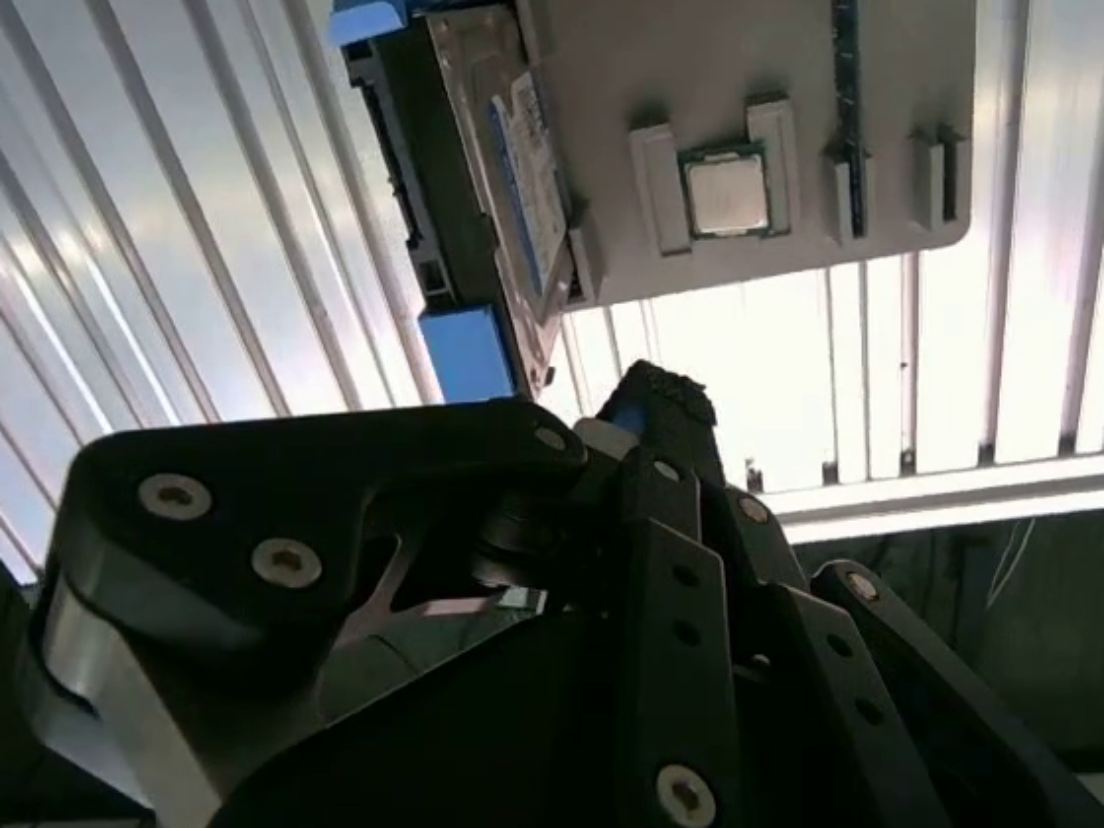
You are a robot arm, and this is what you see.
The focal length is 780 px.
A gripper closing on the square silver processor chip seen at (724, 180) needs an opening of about 31 millimetres.
